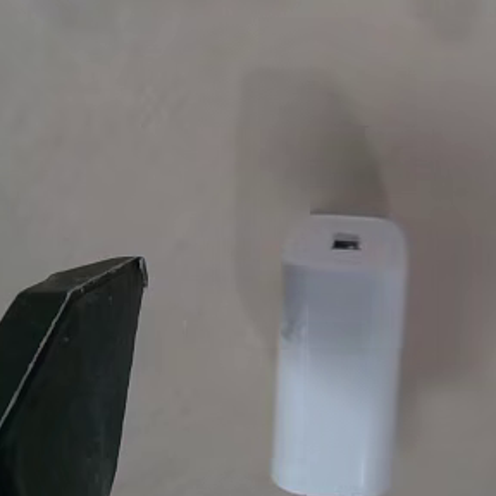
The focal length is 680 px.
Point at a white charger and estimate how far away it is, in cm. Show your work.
Location: (343, 260)
Endpoints: (278, 366), (399, 373)
Span in pixels = √((399 − 278)² + (373 − 366)²) = 121 px
True span ≈ 2.3 cm
Distance = focal length × true span / span in pixels = 680 × 2.3 / 121 = 12.9 cm
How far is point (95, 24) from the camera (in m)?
0.147
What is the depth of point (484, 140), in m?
0.147
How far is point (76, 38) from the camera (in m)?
0.148
